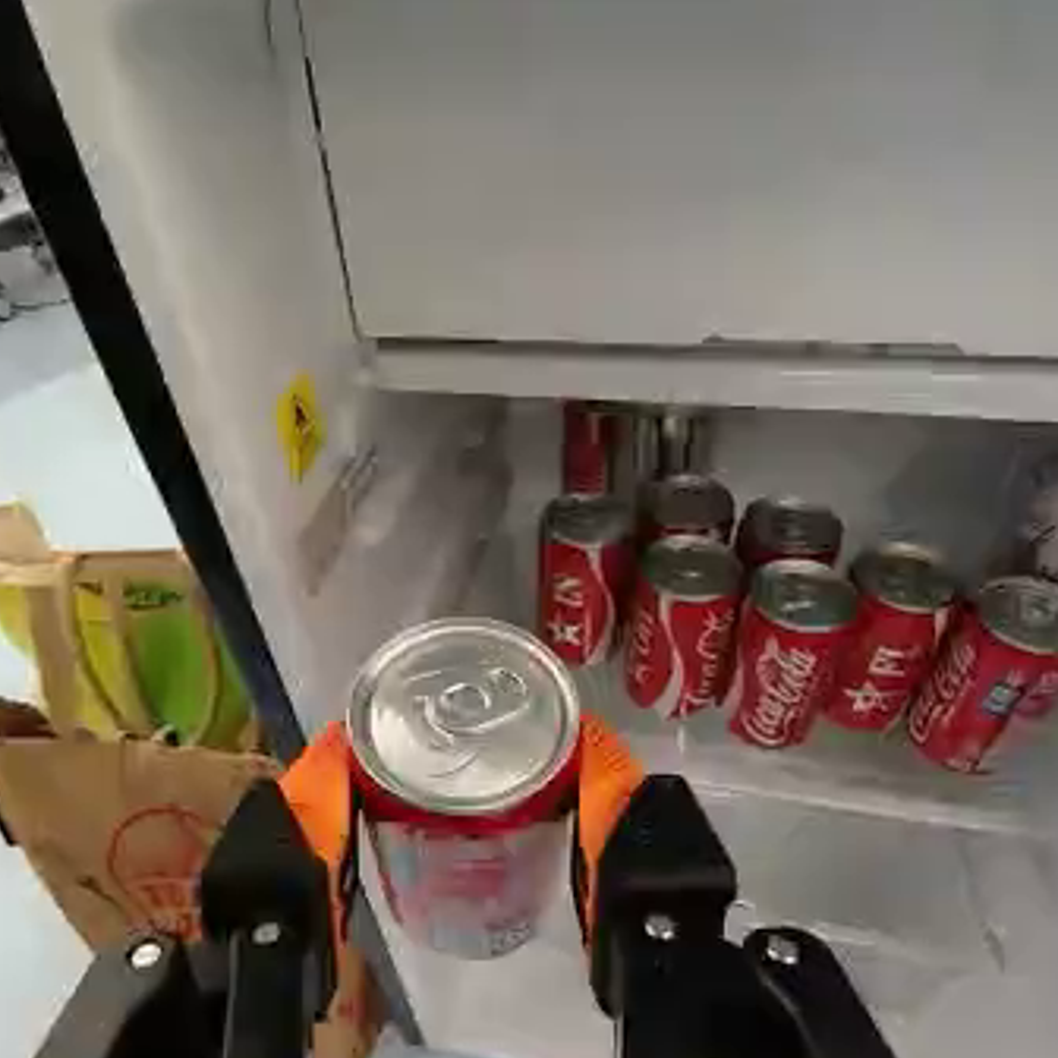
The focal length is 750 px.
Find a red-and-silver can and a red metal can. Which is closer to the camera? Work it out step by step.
Red-and-silver can: pixel (801, 602), depth ≈ 38.2 cm
Red metal can: pixel (587, 530), depth ≈ 43.0 cm
Compare the depths: 38.2 < 43.0
Closer: red-and-silver can
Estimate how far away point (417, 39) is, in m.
0.205
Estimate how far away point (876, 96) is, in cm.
18.9
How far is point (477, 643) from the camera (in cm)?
19.3
